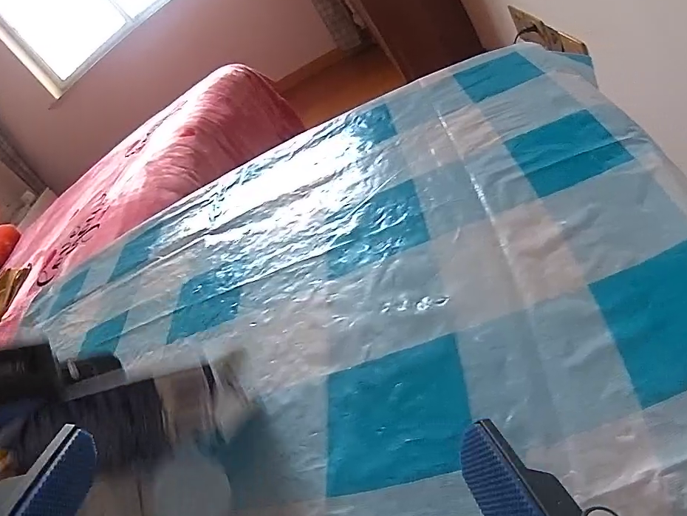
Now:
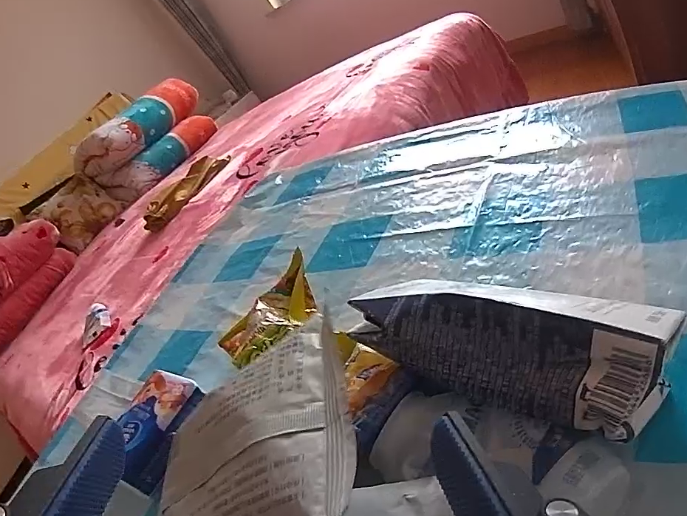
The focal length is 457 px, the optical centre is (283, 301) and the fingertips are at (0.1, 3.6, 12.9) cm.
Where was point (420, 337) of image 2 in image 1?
[113, 429]
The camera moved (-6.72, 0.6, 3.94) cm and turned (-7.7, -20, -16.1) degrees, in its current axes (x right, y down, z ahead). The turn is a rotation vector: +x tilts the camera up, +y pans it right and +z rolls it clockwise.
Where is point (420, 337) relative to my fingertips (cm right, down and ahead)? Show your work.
In image 1: (113, 429)
Lens distortion: too large to triangulate
Estimated depth ≈ 15.5 cm
Right of the camera ≈ 4.8 cm
Down from the camera ≈ 1.3 cm
From the fingertips = (right, down, depth) - fingertips = (4.8, 1.3, 15.5) - (0.1, 3.6, 12.9) = (4.7, -2.3, 2.6) cm
Between the fingers? no
